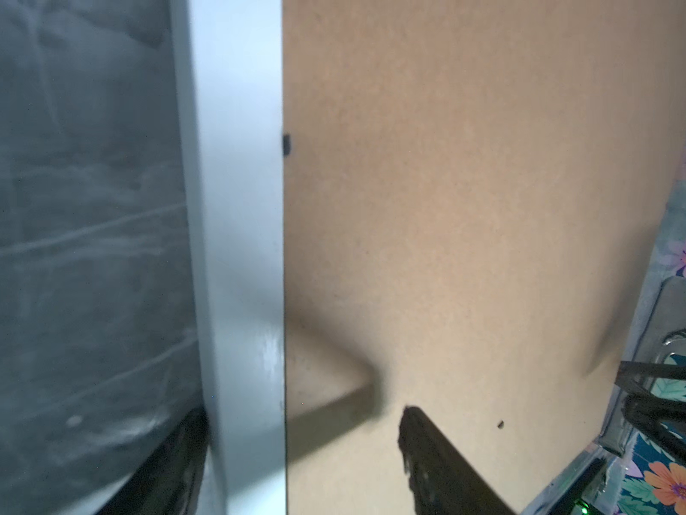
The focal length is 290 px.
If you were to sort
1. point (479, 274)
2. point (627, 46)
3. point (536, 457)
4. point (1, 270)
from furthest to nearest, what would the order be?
point (536, 457), point (627, 46), point (479, 274), point (1, 270)

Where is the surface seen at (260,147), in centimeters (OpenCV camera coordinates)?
(-1.9, -2.3, 6.2)

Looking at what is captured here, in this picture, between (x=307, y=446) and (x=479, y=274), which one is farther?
(x=479, y=274)

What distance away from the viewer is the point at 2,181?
0.053 meters

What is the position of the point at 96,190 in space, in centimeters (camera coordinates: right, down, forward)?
(-6.0, -1.5, 6.2)

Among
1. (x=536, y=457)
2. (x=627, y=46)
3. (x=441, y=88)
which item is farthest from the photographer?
(x=536, y=457)

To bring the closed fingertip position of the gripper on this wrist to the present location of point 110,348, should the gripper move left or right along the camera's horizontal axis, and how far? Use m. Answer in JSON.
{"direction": "left", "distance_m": 0.051}

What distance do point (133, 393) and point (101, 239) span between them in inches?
1.67

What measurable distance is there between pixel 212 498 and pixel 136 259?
2.60 inches

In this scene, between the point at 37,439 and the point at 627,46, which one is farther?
the point at 627,46

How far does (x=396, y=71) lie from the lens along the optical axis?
0.076 meters

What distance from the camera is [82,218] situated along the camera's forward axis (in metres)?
0.062

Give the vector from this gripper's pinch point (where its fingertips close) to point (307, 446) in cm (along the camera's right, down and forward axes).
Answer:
(0.0, 0.7, 0.1)

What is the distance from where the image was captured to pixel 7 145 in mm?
52

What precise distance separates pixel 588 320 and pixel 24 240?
262 millimetres

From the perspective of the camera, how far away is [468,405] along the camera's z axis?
5.38 inches

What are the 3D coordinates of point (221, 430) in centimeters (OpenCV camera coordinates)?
(-3.3, 4.4, 7.3)

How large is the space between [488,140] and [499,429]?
0.450 feet

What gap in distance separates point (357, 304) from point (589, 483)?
1.754 ft

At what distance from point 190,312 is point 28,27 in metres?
0.069

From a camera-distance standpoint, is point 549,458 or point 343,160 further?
point 549,458

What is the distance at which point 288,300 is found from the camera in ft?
0.256

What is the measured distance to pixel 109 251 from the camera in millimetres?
66

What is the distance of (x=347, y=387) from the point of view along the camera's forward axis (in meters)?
0.098

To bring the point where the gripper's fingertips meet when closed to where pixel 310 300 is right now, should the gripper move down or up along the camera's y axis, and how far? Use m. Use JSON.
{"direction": "up", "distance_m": 0.040}

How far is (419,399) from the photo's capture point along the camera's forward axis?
0.387 ft

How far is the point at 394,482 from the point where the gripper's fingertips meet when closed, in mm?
57
